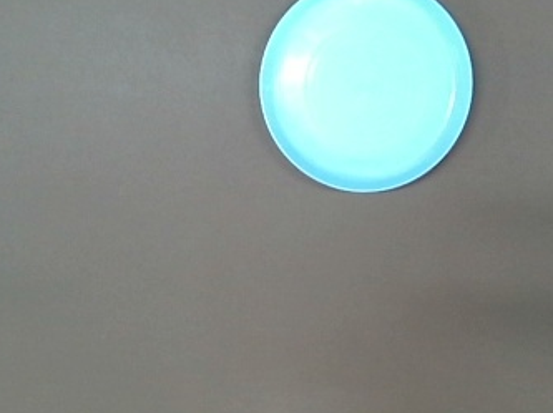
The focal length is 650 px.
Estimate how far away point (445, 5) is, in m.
0.562
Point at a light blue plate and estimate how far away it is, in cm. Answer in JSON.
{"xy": [366, 67], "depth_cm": 56.9}
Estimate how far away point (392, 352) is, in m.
0.618
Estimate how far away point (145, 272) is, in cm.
62.1
